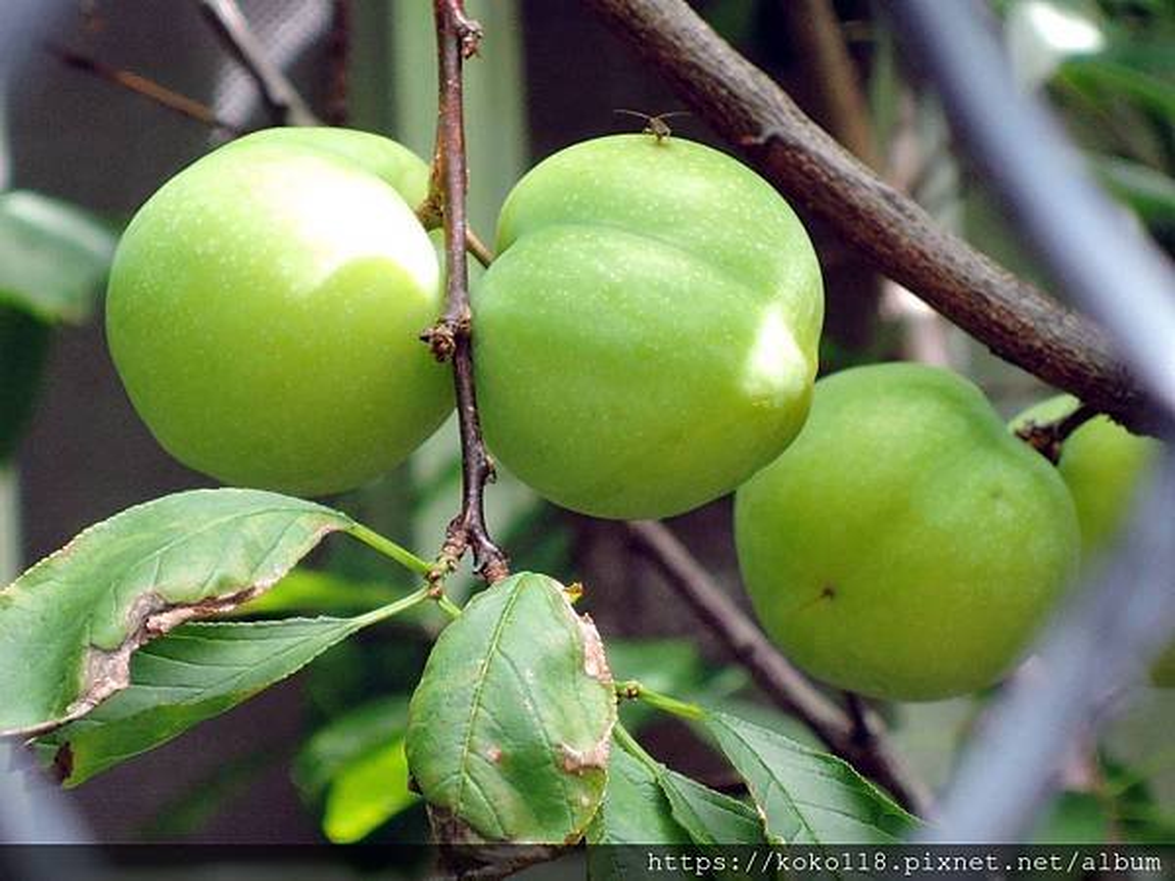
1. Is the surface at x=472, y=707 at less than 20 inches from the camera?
yes
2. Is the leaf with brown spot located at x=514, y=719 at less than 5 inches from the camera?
no
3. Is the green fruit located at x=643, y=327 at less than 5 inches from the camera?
no
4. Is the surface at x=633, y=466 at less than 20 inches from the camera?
yes
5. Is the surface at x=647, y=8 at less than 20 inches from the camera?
yes
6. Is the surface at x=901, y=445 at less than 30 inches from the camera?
yes
